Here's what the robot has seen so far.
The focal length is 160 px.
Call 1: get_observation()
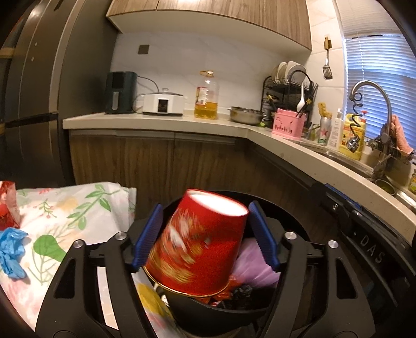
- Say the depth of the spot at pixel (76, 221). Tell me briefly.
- Roughly 23.4 centimeters from the viewpoint.
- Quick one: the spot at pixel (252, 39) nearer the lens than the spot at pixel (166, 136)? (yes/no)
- No.
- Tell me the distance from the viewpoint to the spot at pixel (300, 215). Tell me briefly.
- Depth: 37.2 centimeters.
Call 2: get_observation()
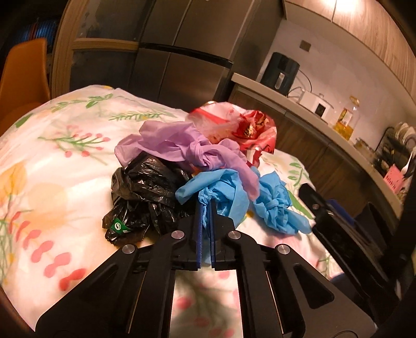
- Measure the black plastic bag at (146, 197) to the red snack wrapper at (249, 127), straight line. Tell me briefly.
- I get 16.1 centimeters.
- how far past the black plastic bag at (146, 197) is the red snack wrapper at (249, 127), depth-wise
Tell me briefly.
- About 9.9 centimeters.
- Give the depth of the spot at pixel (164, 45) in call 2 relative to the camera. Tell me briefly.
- That's 72.8 centimeters.
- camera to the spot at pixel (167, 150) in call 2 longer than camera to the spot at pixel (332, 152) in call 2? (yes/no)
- No.
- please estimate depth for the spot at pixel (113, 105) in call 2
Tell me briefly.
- Close to 29.4 centimeters.
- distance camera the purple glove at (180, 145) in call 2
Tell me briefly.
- The camera is 13.4 centimeters from the purple glove at (180, 145) in call 2.
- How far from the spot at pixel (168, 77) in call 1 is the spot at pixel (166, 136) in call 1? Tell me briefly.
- Around 67.6 centimeters, point to point.
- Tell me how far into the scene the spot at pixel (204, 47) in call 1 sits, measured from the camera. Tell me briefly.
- The camera is 103.1 centimeters from the spot at pixel (204, 47) in call 1.
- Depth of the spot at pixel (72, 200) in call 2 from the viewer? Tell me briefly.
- The spot at pixel (72, 200) in call 2 sits about 10.9 centimeters away.
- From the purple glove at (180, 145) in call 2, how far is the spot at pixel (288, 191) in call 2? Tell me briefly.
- Estimated: 24.7 centimeters.
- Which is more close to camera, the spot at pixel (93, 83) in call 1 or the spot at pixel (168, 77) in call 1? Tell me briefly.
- Closer: the spot at pixel (93, 83) in call 1
